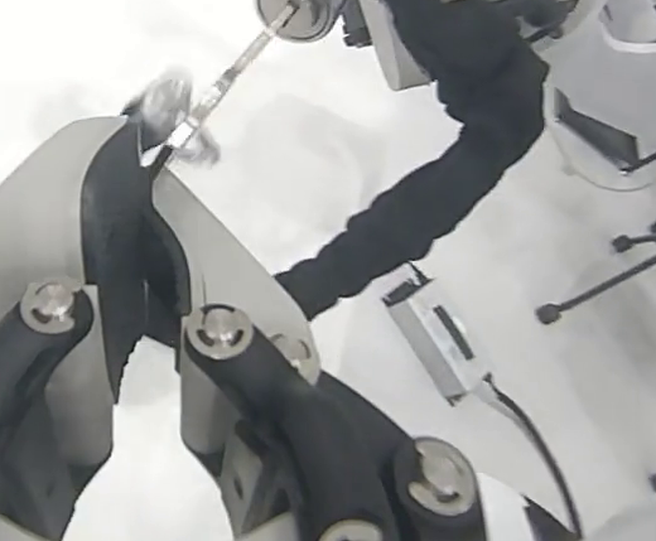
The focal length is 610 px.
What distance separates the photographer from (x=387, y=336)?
1576mm

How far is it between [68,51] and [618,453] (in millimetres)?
1877

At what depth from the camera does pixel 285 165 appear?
45.4cm

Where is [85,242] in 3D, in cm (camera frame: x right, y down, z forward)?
(-4.1, -0.4, 9.9)

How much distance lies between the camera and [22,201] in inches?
3.82

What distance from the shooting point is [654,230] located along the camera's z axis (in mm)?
2504

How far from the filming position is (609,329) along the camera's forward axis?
2.12 meters

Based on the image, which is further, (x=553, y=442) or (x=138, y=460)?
(x=553, y=442)

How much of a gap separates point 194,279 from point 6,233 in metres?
0.03

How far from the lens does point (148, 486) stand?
1.011ft

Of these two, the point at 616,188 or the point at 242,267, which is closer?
the point at 242,267

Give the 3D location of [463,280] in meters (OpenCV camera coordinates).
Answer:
(0.346, 0.018, 1.803)

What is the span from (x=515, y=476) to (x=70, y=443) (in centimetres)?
164.7

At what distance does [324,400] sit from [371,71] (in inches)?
20.21

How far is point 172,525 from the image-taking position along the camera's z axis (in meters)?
0.31

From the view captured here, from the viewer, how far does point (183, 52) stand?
0.43m

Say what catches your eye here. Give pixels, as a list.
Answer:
- key (191, 104)

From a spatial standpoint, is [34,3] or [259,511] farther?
[34,3]
